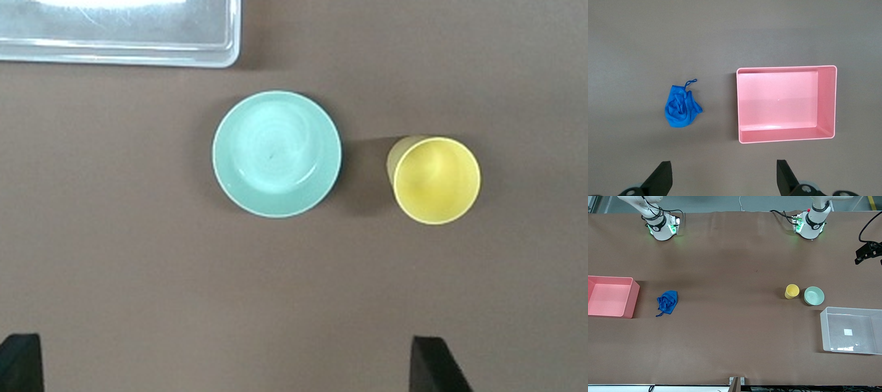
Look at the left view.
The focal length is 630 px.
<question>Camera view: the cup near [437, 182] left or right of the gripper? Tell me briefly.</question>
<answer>Right, judging by the image.</answer>
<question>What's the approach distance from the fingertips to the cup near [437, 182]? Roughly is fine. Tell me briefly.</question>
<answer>It's 42 cm.</answer>
